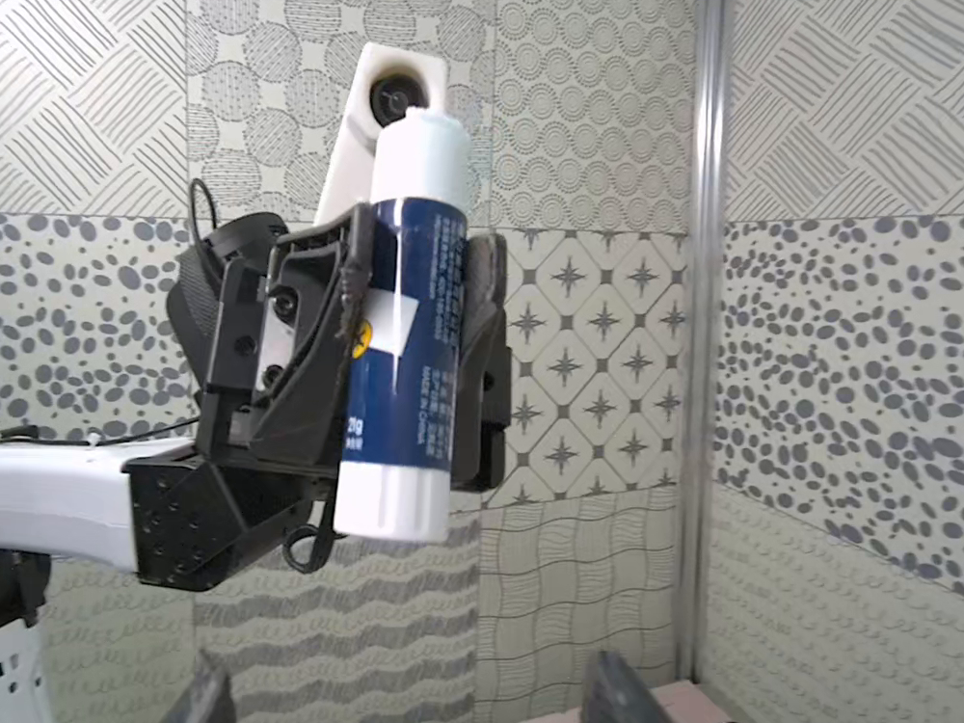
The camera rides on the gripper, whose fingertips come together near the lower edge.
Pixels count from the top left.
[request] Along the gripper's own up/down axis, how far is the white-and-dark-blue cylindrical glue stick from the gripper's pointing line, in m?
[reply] 0.016 up
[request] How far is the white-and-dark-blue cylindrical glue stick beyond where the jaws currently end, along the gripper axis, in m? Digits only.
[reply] 0.058
